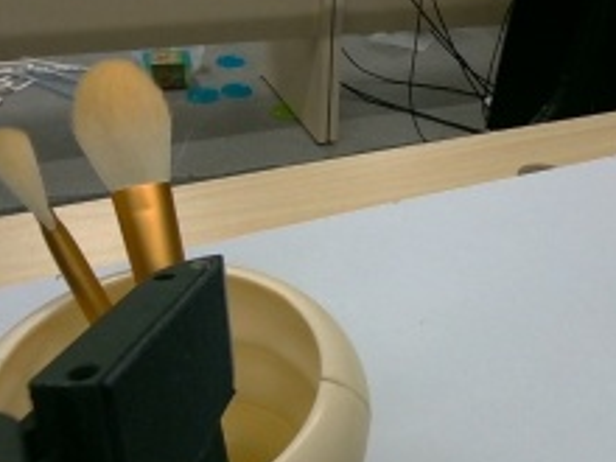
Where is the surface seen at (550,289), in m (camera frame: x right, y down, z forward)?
(0.139, 0.034, 0.331)

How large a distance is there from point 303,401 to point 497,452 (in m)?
0.100

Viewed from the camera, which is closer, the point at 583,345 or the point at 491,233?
the point at 583,345

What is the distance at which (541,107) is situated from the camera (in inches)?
57.75

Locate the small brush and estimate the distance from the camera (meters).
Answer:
(35, 200), 0.166 meters

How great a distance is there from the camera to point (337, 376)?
15.8 centimetres

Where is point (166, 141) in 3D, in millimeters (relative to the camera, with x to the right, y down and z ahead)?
(-39, -25, 181)

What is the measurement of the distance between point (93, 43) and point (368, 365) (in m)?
1.392

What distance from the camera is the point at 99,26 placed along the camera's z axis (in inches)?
57.81

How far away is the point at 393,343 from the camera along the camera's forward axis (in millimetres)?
299

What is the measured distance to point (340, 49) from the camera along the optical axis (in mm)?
1668

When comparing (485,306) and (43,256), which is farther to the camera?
(43,256)

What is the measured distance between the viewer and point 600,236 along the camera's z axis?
37.2 centimetres

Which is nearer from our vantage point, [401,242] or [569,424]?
[569,424]

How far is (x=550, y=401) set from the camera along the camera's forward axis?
0.269m

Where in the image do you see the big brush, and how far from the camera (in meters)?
(127, 155), 0.175 meters

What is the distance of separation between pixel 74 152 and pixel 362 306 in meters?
1.610

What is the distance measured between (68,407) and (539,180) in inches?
16.18

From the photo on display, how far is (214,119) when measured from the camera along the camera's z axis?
196.6 centimetres
